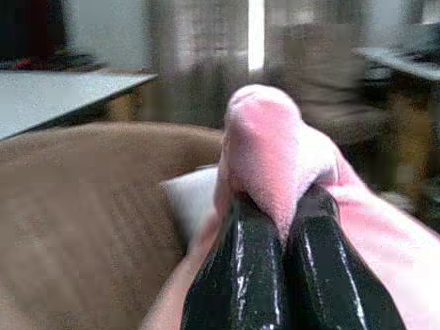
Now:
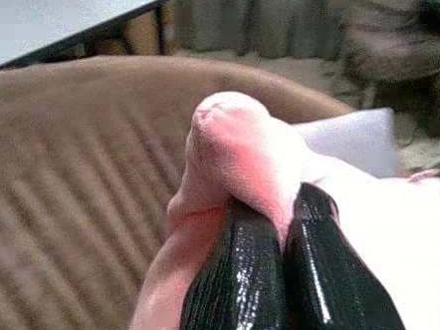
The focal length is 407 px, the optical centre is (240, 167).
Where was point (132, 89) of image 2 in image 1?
[111, 145]
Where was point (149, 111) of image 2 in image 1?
[124, 160]
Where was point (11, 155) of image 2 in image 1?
[24, 188]
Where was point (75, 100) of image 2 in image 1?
[69, 152]
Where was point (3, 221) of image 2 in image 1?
[18, 232]
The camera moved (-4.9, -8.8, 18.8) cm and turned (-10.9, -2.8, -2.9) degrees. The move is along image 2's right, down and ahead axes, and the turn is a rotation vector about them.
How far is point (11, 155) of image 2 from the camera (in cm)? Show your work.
Same point in image 1: (24, 188)
Lens distortion: small
With the camera's turn undone = (24, 188) rotated by (10.9, 2.8, 2.9) degrees = (48, 100)
Disparity in y = 100 - 155 = -55 px
Pixels from centre = 100 - 167 = -67 px
Depth = (focal length * move down - pixels from centre * move ahead) / disparity = (407 * (-8.8) - (-67) * 18.8) / (-55) = (-3581.6 - (-1259.6)) / (-55) = -2322 / (-55) = 42.2 cm
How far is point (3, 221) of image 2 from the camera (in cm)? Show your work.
Same point in image 1: (18, 232)
Lens distortion: small
With the camera's turn undone = (18, 232) rotated by (10.9, 2.8, 2.9) degrees = (44, 143)
Disparity in y = 143 - 221 = -78 px
Pixels from centre = 143 - 167 = -24 px
Depth = (focal length * move down - pixels from centre * move ahead) / disparity = (407 * (-8.8) - (-24) * 18.8) / (-78) = (-3581.6 - (-451.2)) / (-78) = -3130.4 / (-78) = 40.1 cm
